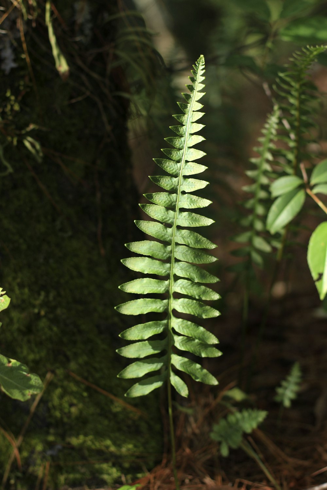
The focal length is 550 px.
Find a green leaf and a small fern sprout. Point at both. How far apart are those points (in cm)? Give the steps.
Green leaf: pixel (143, 349), depth ≈ 38.9 cm
Small fern sprout: pixel (236, 428), depth ≈ 43.7 cm
Difference in the image plane ≈ 10.2 cm
Depth difference = 43.7 − 38.9 = 4.8 cm
Straight-line distance = √(difference in the image plane² + depth difference²) = √(10.2² + 4.8²) = 11.3 cm
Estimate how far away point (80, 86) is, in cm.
46.8
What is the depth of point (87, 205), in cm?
48.0
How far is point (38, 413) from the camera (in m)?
0.455
